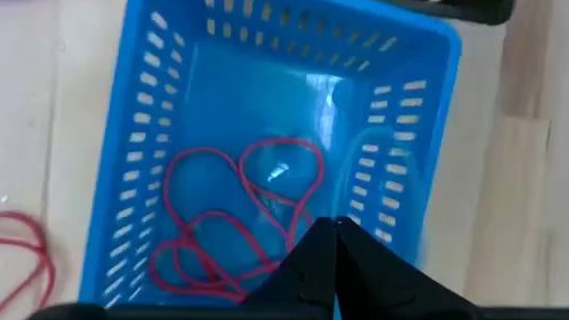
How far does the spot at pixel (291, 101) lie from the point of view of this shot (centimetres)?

17.8

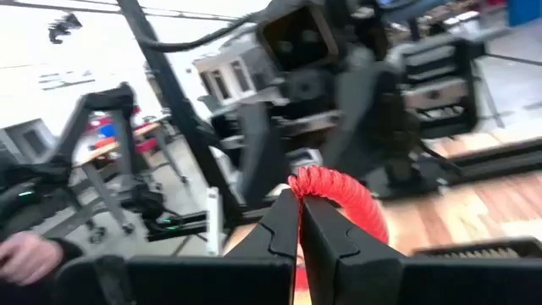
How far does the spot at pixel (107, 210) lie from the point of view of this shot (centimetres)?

309.6

